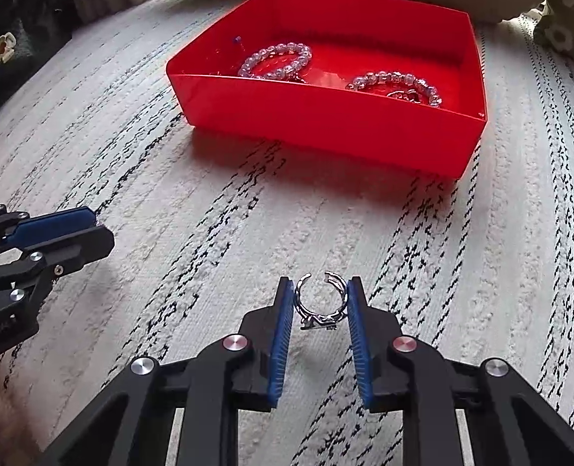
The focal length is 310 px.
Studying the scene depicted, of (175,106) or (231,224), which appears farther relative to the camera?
(175,106)

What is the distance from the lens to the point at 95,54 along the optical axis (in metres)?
0.385

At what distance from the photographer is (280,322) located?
0.311ft

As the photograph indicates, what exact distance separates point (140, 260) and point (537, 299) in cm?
23.0

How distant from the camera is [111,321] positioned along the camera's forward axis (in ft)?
0.507

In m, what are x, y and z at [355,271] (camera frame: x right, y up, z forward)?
(0.034, -0.020, 0.152)

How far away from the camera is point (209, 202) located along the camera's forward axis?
186 mm

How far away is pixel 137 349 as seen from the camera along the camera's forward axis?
145 mm

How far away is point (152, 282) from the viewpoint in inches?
6.46

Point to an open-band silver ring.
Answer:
(322, 299)

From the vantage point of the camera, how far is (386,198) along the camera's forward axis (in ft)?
0.556

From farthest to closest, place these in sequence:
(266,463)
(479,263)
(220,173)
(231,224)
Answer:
(220,173) → (231,224) → (479,263) → (266,463)

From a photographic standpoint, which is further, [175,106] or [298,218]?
[175,106]

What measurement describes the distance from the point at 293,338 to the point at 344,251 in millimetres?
52

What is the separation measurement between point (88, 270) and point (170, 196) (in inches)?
3.02

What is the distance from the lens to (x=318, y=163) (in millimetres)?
189

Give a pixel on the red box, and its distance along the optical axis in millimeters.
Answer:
[336,123], 163 millimeters

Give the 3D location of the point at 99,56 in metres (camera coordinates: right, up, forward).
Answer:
(-0.314, 0.272, 0.371)

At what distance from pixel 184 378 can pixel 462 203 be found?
16.7 cm
